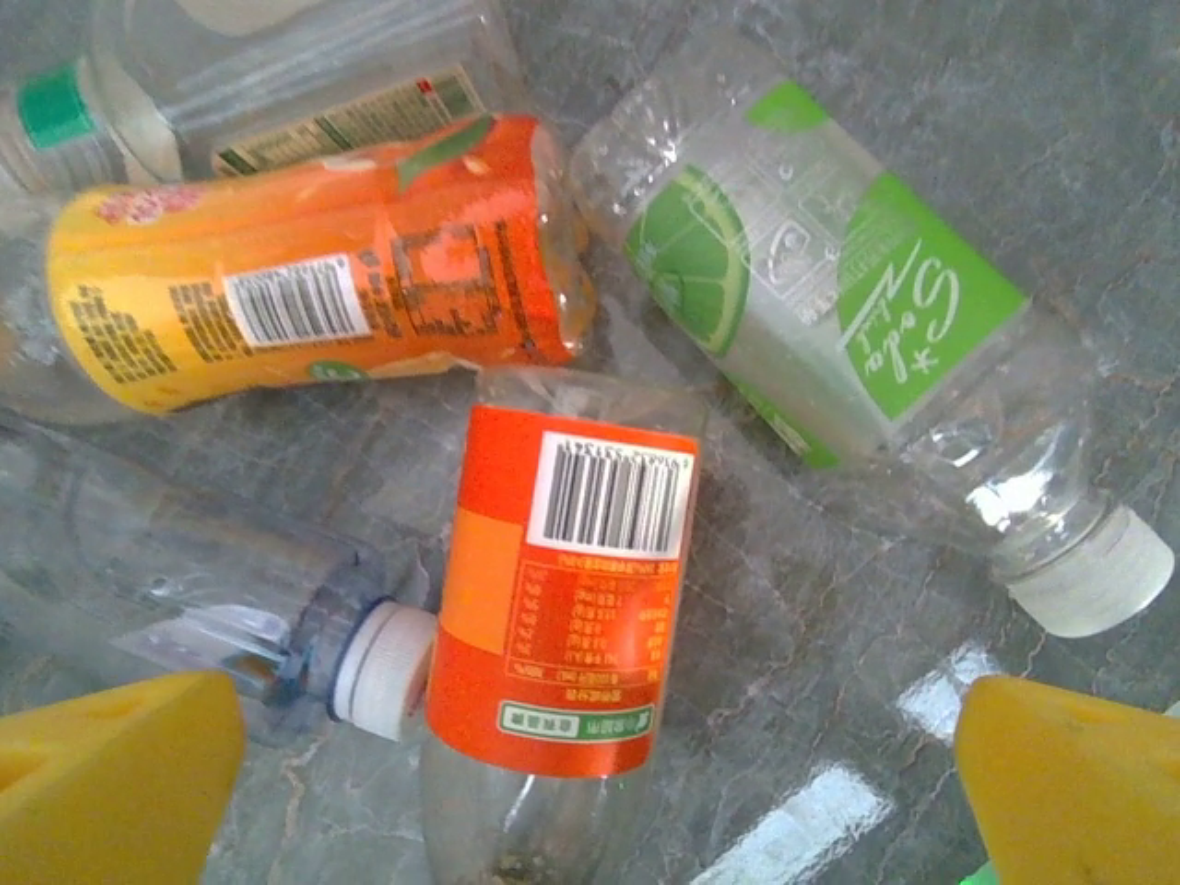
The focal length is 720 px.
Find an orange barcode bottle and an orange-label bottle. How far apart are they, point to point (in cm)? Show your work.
Orange barcode bottle: at (583, 461), depth ≈ 15.1 cm
Orange-label bottle: at (378, 262), depth ≈ 16.4 cm
Offset in the image plane ≈ 6.5 cm
Depth offset = 16.4 − 15.1 = 1.3 cm
Total distance = √(offset in the image plane² + depth offset²) = √(6.5² + 1.3²) = 6.6 cm
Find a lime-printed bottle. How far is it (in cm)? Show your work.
Pixel: (898, 364)
Edges: (795, 448), (975, 253)
Apparent size = √((975 − 795)² + (448 − 253)²) = 265 px
Real size ≈ 5.7 cm
Depth = focal length × real size ÷ apparent size = 720 × 5.7 ÷ 265 = 15.5 cm
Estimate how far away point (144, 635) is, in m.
0.181
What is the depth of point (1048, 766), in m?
0.077
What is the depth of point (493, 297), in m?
0.164
